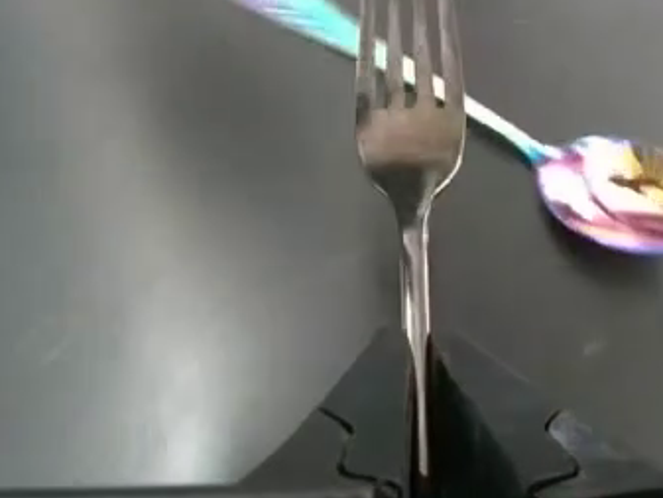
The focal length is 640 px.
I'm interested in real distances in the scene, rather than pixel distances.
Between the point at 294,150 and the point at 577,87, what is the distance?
89 millimetres

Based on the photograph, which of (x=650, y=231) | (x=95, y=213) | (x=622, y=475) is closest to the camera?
(x=622, y=475)

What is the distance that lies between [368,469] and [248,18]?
0.584 feet

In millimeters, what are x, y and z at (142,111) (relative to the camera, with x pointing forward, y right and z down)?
(201, -59, -43)

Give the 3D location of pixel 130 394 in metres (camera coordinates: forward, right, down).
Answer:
(0.176, -0.054, 0.040)

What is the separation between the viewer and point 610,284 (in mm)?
172

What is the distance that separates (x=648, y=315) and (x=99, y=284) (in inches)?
6.06

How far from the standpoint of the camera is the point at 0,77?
208 millimetres

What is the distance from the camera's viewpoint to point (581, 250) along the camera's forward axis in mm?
176

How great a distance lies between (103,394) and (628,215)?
15.2 cm

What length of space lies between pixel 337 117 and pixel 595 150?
0.250 ft

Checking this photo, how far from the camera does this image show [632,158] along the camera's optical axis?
176mm

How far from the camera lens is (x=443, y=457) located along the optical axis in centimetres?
8.8

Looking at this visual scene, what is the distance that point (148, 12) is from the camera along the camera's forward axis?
21.1 centimetres

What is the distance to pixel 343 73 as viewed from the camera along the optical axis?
199 mm

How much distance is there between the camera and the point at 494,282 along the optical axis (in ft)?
0.58

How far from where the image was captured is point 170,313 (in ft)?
0.60

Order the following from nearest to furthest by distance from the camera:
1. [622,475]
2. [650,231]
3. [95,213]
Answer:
[622,475] → [650,231] → [95,213]

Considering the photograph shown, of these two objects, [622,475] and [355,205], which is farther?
[355,205]

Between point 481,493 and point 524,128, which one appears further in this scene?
point 524,128

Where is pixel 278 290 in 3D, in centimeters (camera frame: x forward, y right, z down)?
(18.1, -1.5, 1.2)

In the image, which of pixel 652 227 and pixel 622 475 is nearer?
pixel 622 475

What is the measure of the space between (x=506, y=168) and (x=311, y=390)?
0.279ft
